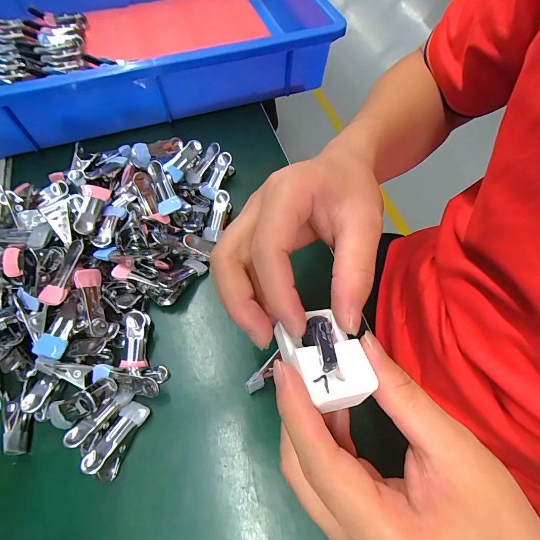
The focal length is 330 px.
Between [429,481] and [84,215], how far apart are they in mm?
299

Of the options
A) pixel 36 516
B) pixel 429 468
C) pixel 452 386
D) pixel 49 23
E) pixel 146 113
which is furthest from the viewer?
pixel 49 23

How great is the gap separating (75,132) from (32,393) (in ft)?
0.93

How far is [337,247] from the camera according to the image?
0.18 metres

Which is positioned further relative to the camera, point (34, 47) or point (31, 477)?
point (34, 47)

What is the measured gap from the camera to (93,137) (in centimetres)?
38.8

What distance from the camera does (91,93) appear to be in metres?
0.34

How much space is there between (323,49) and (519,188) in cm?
27.2

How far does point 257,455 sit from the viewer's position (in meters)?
0.24

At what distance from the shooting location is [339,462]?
5.03 inches

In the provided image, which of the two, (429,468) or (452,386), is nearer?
(429,468)

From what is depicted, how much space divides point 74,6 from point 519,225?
68.2 centimetres

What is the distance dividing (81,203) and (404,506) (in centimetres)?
31.5

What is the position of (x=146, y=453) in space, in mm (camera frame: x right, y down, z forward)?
(-89, 133, 239)

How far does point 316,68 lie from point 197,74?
14.5 cm

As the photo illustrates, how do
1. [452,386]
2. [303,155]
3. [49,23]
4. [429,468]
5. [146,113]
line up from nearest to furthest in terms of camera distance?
[429,468] → [452,386] → [146,113] → [49,23] → [303,155]

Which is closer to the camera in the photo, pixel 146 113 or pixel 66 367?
pixel 66 367

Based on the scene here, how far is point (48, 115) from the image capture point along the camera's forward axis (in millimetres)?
343

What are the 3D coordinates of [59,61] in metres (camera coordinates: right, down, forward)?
(-0.256, -0.253, 0.402)

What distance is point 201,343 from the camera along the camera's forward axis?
27.6 centimetres

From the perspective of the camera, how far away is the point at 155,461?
0.24 metres

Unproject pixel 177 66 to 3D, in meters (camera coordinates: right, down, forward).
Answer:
(-0.094, -0.207, 0.336)

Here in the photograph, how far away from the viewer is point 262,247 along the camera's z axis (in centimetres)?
15.9
